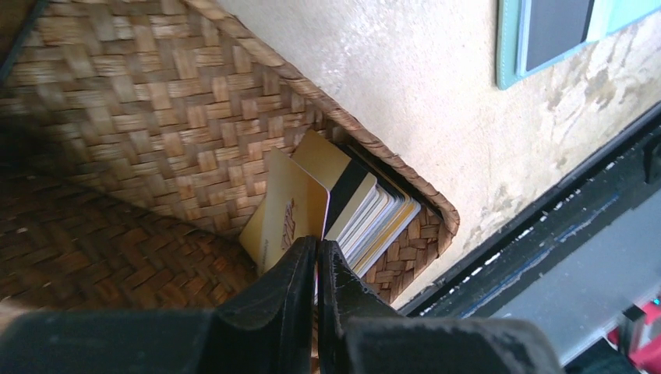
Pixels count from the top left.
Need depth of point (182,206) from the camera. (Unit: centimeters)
19.1 cm.

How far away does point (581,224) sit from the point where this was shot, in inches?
15.6 in.

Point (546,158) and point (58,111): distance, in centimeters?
35.7 cm.

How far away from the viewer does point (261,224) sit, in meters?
0.199 m.

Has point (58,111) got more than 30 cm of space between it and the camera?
No.

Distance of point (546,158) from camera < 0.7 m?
Yes.

